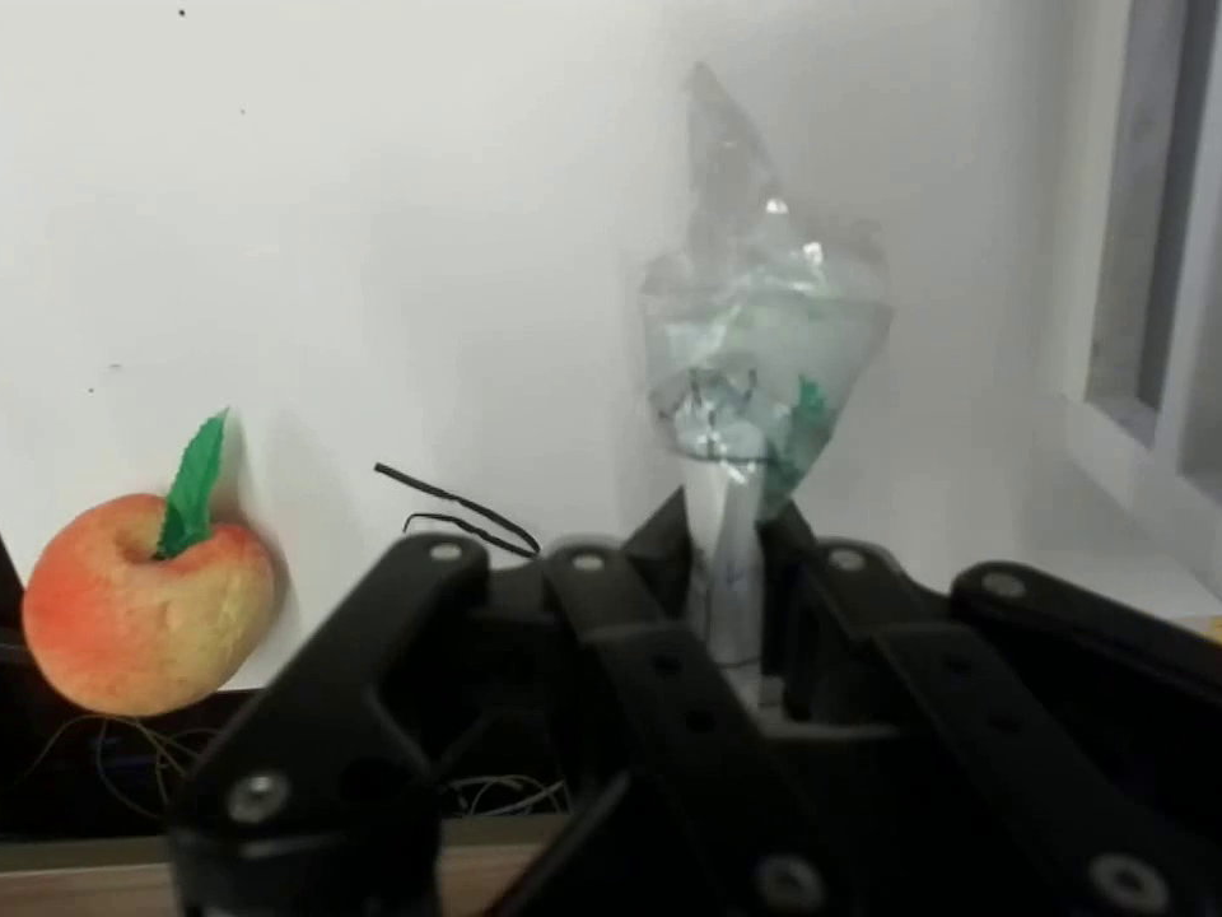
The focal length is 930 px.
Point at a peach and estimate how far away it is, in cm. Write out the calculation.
Position in the image: (143, 617)
Opposite edges: (32, 572), (256, 647)
Size in pixels = √((256 − 32)² + (647 − 572)²) = 236 px
Real size ≈ 7.5 cm
Distance from the camera = focal length × real size ÷ size in pixels = 930 × 7.5 ÷ 236 = 29.6 cm
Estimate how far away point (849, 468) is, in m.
0.302
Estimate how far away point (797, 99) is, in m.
0.262
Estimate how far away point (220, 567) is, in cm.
31.5
